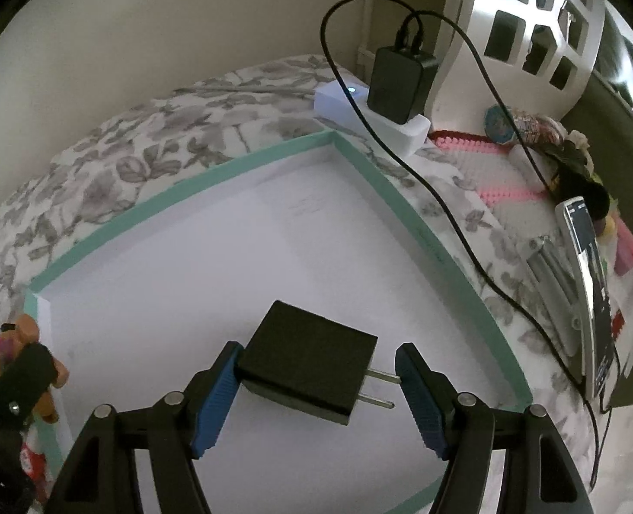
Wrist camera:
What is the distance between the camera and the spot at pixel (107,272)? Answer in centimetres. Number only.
15.7
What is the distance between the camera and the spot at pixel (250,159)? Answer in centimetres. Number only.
17.4
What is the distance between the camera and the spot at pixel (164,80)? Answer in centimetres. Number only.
31.8
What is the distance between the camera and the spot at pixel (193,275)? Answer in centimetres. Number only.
15.8
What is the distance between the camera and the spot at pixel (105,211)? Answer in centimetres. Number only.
19.0
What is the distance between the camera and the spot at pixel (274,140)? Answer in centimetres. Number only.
23.0
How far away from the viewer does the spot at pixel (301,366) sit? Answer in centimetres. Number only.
10.0
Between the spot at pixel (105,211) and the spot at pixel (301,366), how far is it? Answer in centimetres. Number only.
23.0
